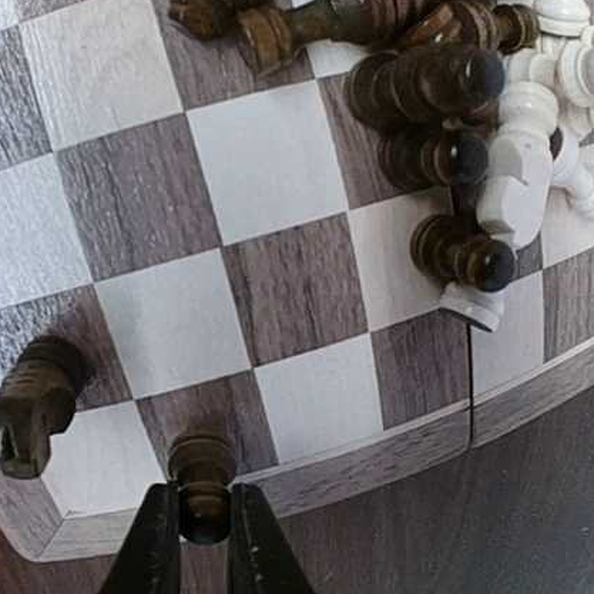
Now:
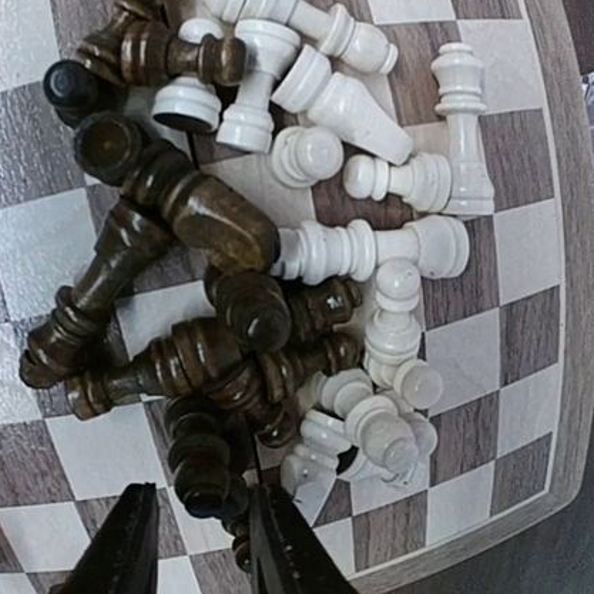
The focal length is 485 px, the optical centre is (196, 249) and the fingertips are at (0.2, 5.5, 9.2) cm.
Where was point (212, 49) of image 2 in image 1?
out of view
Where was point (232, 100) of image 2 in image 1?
out of view
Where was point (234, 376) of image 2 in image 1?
[433, 13]
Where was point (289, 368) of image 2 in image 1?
[487, 13]
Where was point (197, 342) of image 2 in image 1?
out of view
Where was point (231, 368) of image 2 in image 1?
[432, 2]
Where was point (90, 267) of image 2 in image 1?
out of view
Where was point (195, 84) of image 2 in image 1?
out of view
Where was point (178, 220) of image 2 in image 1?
out of view
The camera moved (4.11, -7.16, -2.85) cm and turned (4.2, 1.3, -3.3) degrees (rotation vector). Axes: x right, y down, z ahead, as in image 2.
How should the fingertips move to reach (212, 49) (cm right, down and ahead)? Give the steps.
In image 1: out of view, so can't triangulate
Depth ≈ 10.1 cm
Right of the camera ≈ 0.4 cm
Down from the camera ≈ -4.4 cm
From the fingertips = (right, down, depth) - fingertips = (0.4, -4.4, 10.1) - (0.2, 5.5, 9.2) = (0.2, -9.9, 0.9) cm
Between the fingers? no
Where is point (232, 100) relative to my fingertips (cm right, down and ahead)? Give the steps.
In image 1: out of view, so can't triangulate
Depth ≈ 11.4 cm
Right of the camera = (x - centre x) × depth / focal length = (232 - 196) × 11.4 / 485 = 0.8 cm
Down from the camera = (y - centre y) × depth / focal length = (100 - 249) × 11.4 / 485 = -3.5 cm
From the fingertips = (right, down, depth) - fingertips = (0.8, -3.5, 11.4) - (0.2, 5.5, 9.2) = (0.6, -9.0, 2.2) cm
Between the fingers? no
